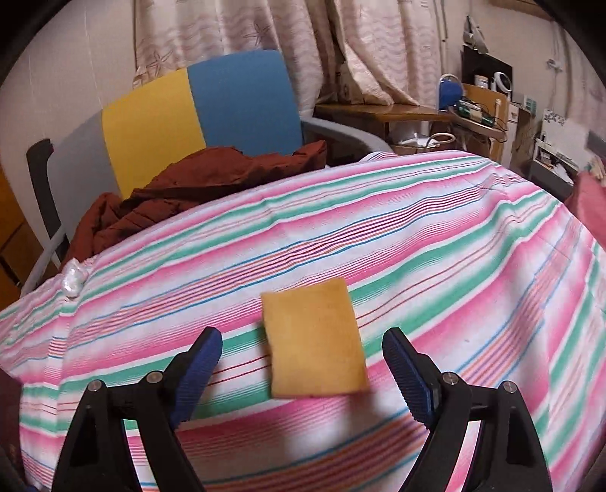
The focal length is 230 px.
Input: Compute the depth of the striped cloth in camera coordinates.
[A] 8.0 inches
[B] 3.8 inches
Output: A
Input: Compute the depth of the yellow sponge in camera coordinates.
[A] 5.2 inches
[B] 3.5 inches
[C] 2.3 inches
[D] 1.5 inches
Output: A
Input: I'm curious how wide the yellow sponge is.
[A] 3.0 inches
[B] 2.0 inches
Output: B
